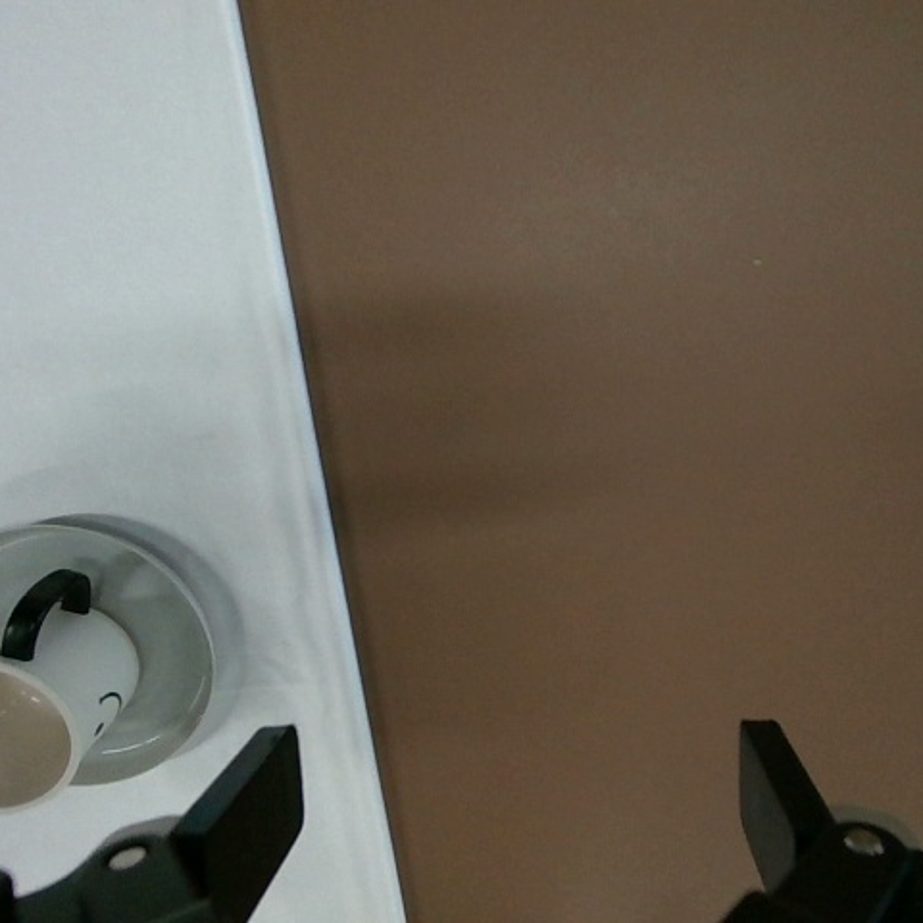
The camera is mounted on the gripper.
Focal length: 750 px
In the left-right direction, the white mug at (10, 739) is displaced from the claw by 31.4 cm left.
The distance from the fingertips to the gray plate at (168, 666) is 42.5 cm.
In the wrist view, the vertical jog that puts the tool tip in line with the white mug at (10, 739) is 13.1 cm down.
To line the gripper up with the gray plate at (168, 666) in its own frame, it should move 25.5 cm left and 11.3 cm down.
